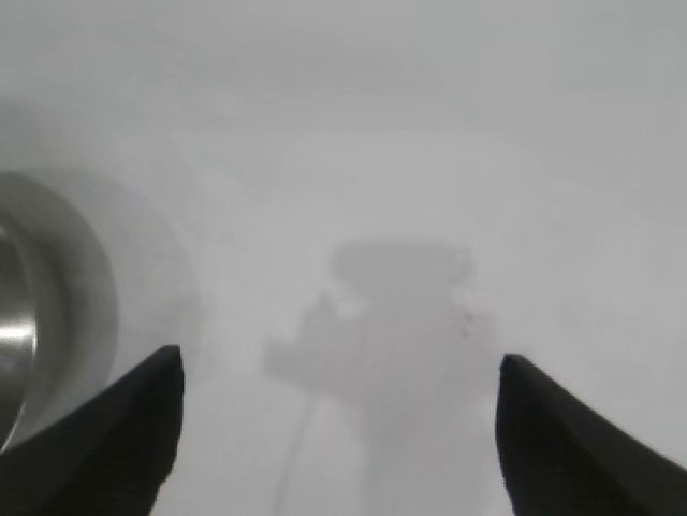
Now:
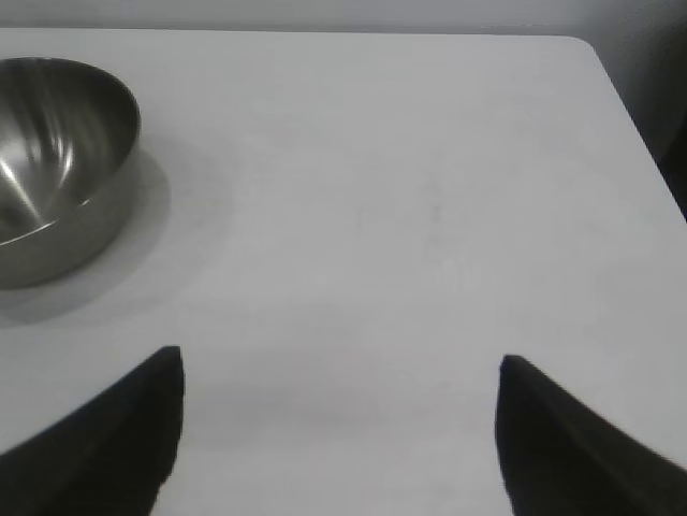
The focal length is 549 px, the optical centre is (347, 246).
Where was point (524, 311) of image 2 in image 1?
hidden
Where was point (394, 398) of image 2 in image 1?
out of view
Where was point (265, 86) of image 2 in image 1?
[268, 149]
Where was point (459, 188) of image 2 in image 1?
[471, 314]
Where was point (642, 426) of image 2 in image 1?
out of view
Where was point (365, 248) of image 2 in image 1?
[369, 399]
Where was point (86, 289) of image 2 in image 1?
hidden
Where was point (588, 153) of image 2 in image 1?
[620, 261]
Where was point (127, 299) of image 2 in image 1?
hidden
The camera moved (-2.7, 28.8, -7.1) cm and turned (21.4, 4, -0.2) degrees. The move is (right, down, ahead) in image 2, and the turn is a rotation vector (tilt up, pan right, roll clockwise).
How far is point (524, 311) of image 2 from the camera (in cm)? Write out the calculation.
Match in image 1: hidden, so can't triangulate
Depth by eye ≈ 41.9 cm
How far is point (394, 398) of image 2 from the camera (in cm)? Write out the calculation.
Match in image 1: out of view, so can't triangulate
Depth by eye ≈ 37.1 cm
